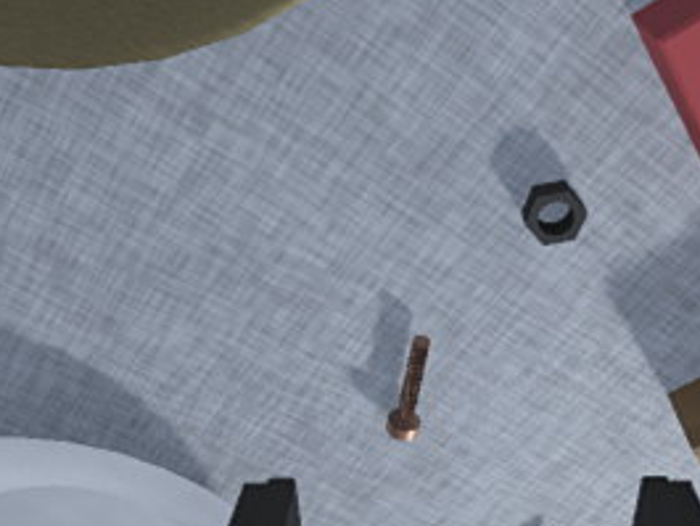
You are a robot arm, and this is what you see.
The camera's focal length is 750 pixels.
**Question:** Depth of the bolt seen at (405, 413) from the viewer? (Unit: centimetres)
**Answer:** 24.9 centimetres

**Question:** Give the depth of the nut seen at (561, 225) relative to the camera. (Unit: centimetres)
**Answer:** 21.5 centimetres

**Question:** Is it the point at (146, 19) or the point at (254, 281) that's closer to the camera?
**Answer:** The point at (146, 19)

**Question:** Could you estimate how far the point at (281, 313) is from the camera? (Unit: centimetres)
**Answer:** 24.2 centimetres

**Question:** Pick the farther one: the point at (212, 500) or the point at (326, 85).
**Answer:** The point at (212, 500)

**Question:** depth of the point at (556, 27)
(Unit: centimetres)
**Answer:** 18.9 centimetres

